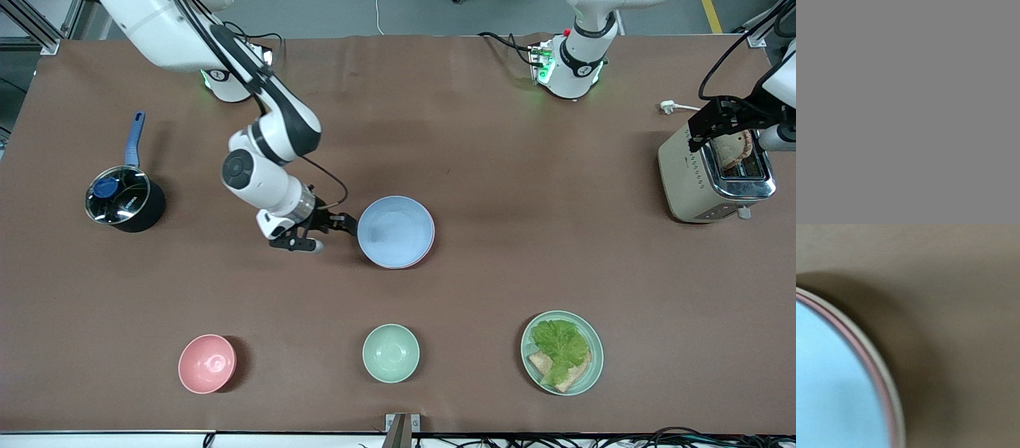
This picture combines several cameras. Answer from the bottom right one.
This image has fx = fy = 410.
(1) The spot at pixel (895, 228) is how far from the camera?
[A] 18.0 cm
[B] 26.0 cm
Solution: B
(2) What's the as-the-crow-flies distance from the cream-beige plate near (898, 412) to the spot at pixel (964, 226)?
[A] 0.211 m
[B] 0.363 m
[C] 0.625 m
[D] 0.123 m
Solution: D
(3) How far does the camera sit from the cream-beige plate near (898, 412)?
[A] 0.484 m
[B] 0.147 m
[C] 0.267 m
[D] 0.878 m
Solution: C
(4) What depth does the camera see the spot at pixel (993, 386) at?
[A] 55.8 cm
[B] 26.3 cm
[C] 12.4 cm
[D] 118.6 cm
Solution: B
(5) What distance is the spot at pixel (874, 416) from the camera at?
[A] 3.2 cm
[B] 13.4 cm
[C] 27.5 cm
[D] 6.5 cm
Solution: C
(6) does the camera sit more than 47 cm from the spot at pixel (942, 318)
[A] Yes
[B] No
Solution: B
